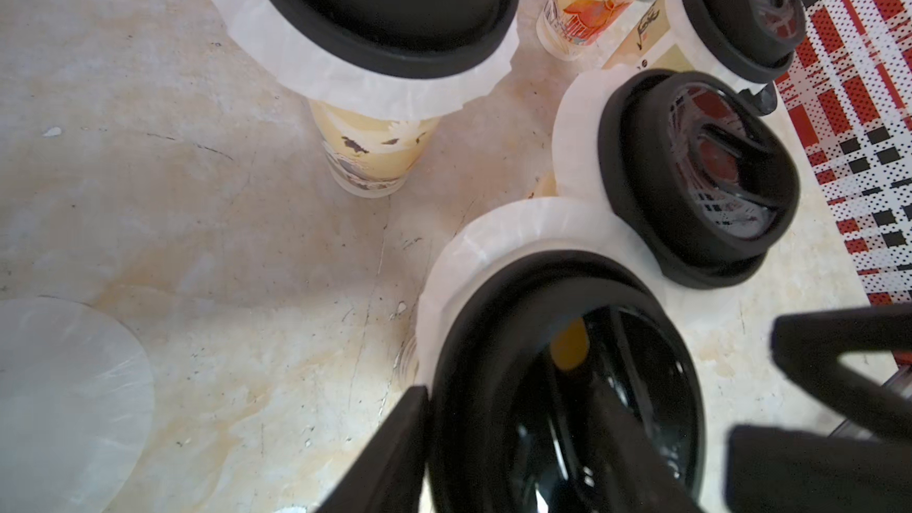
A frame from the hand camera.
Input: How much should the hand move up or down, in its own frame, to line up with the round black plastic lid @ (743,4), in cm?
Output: Move 9.2 cm up.
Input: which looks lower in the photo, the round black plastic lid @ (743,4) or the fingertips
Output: In the photo, the fingertips appear lower than the round black plastic lid @ (743,4).
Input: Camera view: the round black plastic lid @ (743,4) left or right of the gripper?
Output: The round black plastic lid @ (743,4)? right.
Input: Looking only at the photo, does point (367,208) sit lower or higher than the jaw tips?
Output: Point (367,208) is higher in the photo.
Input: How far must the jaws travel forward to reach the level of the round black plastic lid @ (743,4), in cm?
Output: 14.3 cm ahead.
